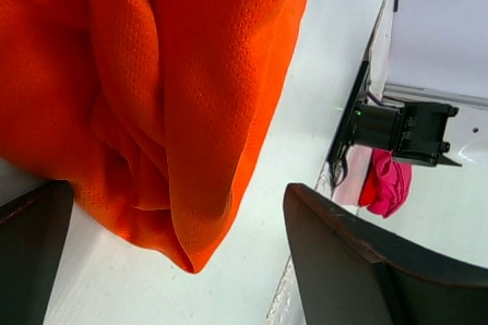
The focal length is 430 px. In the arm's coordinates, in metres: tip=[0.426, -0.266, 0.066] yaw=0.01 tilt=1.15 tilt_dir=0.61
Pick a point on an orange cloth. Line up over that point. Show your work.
Orange cloth: at (125, 74)
Where the gripper would land: (167, 188)
Error right in the picture ≈ -0.028 m
Error up in the picture ≈ 0.045 m
Picture right, in the arm's axes = (cos(yaw), sin(yaw)) = (cos(0.01), sin(0.01)) = (1.000, 0.010)
Picture up, in the arm's axes = (-sin(yaw), cos(yaw)) = (-0.010, 1.000)
Move = error right · picture right + error up · picture up = -0.028 · (1.000, 0.010) + 0.045 · (-0.010, 1.000) = (-0.028, 0.045) m
New position = tip + move = (0.426, -0.266) + (-0.028, 0.045) = (0.398, -0.221) m
Length of the move = √((-0.028)² + 0.045²) = 0.053 m
Lined up to begin with (within 0.02 m)? 0.053 ≥ 0.02, so no
